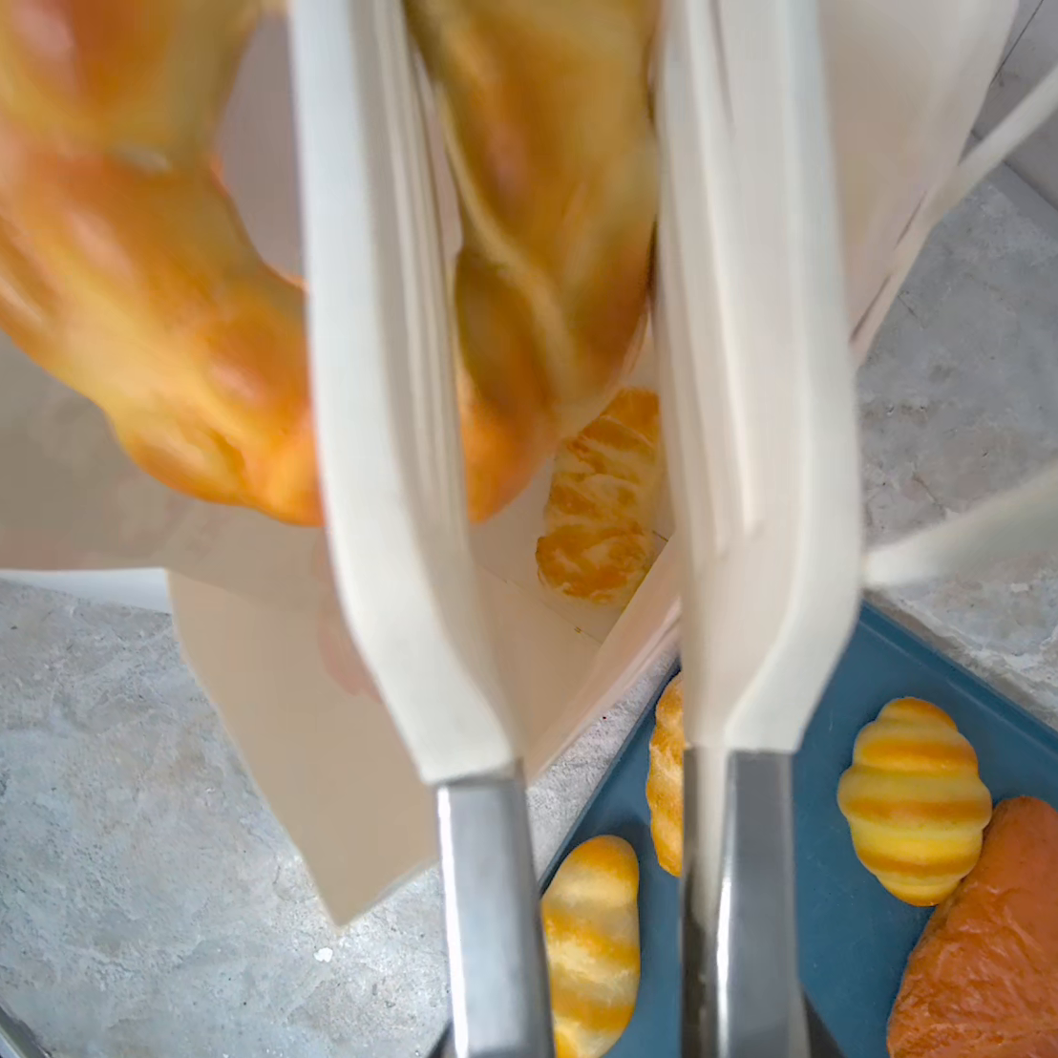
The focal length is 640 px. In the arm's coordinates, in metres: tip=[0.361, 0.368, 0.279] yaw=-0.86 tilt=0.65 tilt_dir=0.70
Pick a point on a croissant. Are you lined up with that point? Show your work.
Croissant: pixel (911, 790)
Where the gripper would land if lowered straight down: (608, 813)
Offset right in the picture ≈ 0.143 m
Offset up in the picture ≈ 0.013 m
Picture right, in the arm's axes = (cos(yaw), sin(yaw)) = (cos(-0.86), sin(-0.86)) = (0.652, -0.758)
Picture up, in the arm's axes = (-sin(yaw), cos(yaw)) = (0.758, 0.652)
Move = offset right · picture right + offset up · picture up = 0.143 · (0.652, -0.758) + 0.013 · (0.758, 0.652) = (0.103, -0.100) m
New position = tip + move = (0.361, 0.368) + (0.103, -0.100) = (0.464, 0.268) m
Distance to move = √(0.103² + (-0.100)²) = 0.144 m
Lined up (within 0.02 m)? 0.144 ≥ 0.02, so no
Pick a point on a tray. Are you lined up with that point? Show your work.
Tray: pixel (859, 928)
Where the gripper would land if lowered straight down: (608, 813)
Offset right in the picture ≈ 0.133 m
Offset up in the picture ≈ -0.056 m
Picture right, in the arm's axes = (cos(yaw), sin(yaw)) = (cos(-0.86), sin(-0.86)) = (0.652, -0.758)
Picture up, in the arm's axes = (-sin(yaw), cos(yaw)) = (0.758, 0.652)
Move = offset right · picture right + offset up · picture up = 0.133 · (0.652, -0.758) + (-0.056) · (0.758, 0.652) = (0.044, -0.137) m
New position = tip + move = (0.361, 0.368) + (0.044, -0.137) = (0.405, 0.231) m
Distance to move = √(0.044² + (-0.137)²) = 0.144 m
Lined up (within 0.02 m)? 0.144 ≥ 0.02, so no
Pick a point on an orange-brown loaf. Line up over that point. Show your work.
Orange-brown loaf: pixel (1006, 1005)
Where the gripper would land if lowered straight down: (608, 813)
Offset right in the picture ≈ 0.183 m
Offset up in the picture ≈ -0.077 m
Picture right, in the arm's axes = (cos(yaw), sin(yaw)) = (cos(-0.86), sin(-0.86)) = (0.652, -0.758)
Picture up, in the arm's axes = (-sin(yaw), cos(yaw)) = (0.758, 0.652)
Move = offset right · picture right + offset up · picture up = 0.183 · (0.652, -0.758) + (-0.077) · (0.758, 0.652) = (0.061, -0.189) m
New position = tip + move = (0.361, 0.368) + (0.061, -0.189) = (0.422, 0.179) m
Distance to move = √(0.061² + (-0.189)²) = 0.199 m
Lined up to begin with (within 0.02 m)? 0.199 ≥ 0.02, so no
